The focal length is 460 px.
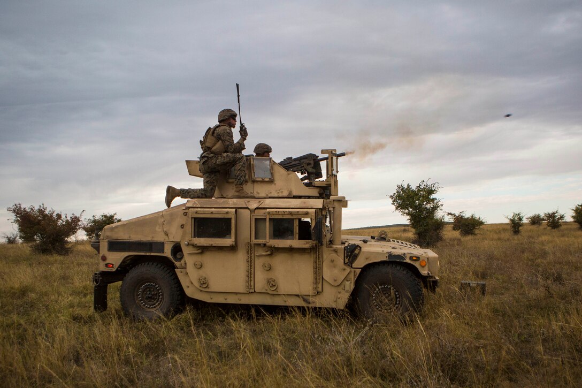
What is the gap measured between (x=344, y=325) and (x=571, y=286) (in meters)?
4.64

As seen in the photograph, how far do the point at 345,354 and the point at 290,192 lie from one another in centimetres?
283

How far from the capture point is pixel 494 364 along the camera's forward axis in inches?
173

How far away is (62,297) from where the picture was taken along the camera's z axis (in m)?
8.12

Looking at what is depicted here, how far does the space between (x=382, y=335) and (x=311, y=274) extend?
131 centimetres

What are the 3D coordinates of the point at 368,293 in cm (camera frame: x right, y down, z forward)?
(106, 135, 623)

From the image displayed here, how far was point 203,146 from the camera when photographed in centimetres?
695

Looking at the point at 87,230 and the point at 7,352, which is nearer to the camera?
the point at 7,352

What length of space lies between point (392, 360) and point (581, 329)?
235 centimetres

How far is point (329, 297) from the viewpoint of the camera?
6.25 metres

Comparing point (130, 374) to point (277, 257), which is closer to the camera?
point (130, 374)

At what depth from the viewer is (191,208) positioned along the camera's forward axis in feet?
21.4

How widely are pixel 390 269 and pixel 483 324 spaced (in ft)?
4.30

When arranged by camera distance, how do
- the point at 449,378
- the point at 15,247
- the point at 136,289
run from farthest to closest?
the point at 15,247 → the point at 136,289 → the point at 449,378

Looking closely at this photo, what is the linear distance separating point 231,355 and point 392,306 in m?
2.31

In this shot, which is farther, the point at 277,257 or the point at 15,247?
the point at 15,247

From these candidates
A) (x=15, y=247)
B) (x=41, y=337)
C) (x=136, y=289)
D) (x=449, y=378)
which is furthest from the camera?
(x=15, y=247)

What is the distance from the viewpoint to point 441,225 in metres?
19.0

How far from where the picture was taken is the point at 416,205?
18.7 metres

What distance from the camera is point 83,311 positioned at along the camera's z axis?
711 centimetres

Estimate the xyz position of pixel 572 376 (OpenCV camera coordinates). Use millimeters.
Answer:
(2519, 1632, 4078)

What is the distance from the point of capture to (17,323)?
662 centimetres

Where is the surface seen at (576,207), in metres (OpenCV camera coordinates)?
(16.96, 0.83, 27.09)
